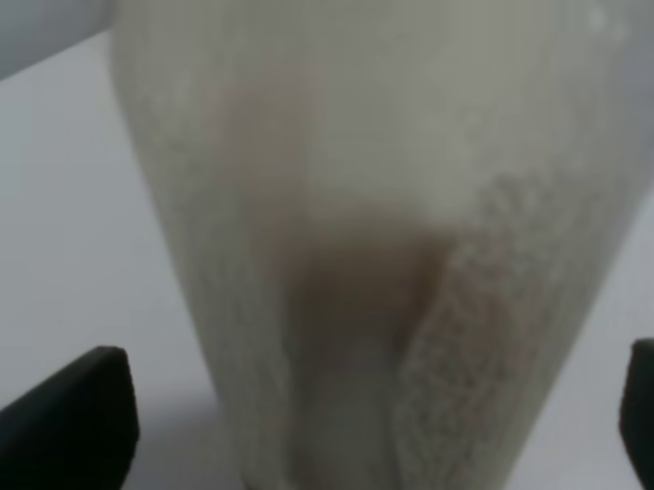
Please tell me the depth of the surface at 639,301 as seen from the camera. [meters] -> Approx. 0.124 m
